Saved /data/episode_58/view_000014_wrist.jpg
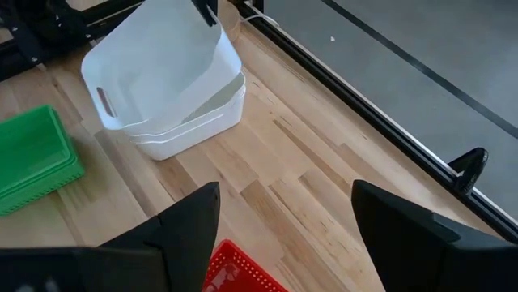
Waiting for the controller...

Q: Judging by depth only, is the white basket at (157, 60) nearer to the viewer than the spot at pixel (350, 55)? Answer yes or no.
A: yes
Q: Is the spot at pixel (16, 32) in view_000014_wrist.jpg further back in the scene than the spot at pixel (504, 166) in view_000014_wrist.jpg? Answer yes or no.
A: no
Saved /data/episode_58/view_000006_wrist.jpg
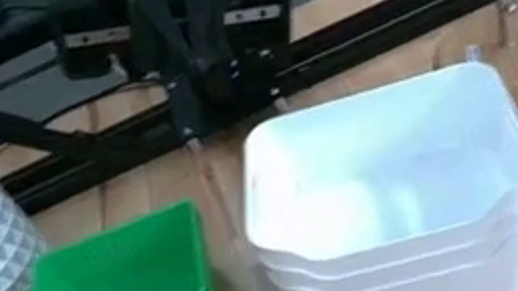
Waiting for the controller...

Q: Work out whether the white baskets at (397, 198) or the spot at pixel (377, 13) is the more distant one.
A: the spot at pixel (377, 13)
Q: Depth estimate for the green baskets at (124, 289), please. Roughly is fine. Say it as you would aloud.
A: sixty centimetres
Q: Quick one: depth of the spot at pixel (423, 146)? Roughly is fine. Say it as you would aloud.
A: fifty-four centimetres
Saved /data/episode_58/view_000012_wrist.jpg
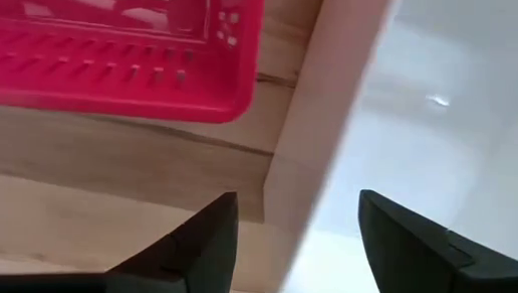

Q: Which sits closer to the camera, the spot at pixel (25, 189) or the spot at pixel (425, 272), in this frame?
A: the spot at pixel (425, 272)
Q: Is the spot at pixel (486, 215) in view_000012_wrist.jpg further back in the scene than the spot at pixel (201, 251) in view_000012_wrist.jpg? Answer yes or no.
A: yes
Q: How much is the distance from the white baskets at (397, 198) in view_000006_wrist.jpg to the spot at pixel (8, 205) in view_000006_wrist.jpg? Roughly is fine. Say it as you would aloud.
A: thirty-five centimetres
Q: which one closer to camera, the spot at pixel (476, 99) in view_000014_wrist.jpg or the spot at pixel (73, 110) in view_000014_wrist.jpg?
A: the spot at pixel (73, 110) in view_000014_wrist.jpg
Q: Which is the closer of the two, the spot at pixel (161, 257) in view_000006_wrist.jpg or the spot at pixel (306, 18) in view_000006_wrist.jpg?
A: the spot at pixel (161, 257) in view_000006_wrist.jpg
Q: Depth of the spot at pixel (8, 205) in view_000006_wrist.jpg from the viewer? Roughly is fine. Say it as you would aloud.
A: sixty-two centimetres
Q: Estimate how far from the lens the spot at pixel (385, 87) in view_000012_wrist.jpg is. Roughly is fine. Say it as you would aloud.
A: seventeen centimetres
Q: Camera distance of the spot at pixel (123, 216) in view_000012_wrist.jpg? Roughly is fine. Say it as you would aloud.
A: eighteen centimetres
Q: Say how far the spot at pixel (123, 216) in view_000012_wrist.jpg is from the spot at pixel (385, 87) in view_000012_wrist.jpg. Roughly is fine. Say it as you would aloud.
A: sixteen centimetres
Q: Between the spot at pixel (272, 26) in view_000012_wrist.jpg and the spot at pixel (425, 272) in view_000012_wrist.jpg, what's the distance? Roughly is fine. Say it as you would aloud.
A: twelve centimetres
